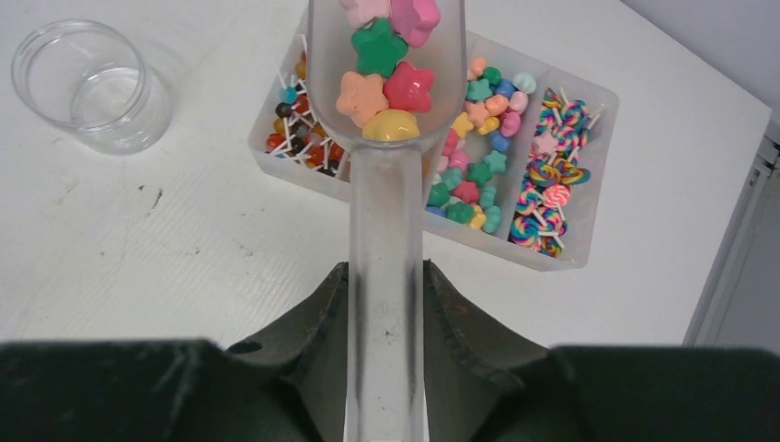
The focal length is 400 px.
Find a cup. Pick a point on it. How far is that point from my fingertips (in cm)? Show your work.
Where the fingertips would meet: pixel (387, 272), depth ≈ 14.9 cm
Cup: pixel (87, 83), depth ≈ 33.7 cm
Forward = object depth - fingertip depth = 33.7 - 14.9 = 18.8 cm
Right of the fingertips ≈ -25.9 cm
Down from the fingertips ≈ -13.9 cm
Distance = √(forward² + right² + down²) = √(18.8² + (-25.9)² + (-13.9)²) = 34.9 cm
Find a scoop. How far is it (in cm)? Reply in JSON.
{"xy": [385, 170], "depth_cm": 12.5}
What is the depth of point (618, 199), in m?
0.409
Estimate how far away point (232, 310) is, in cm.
32.4
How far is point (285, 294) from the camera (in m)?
0.334
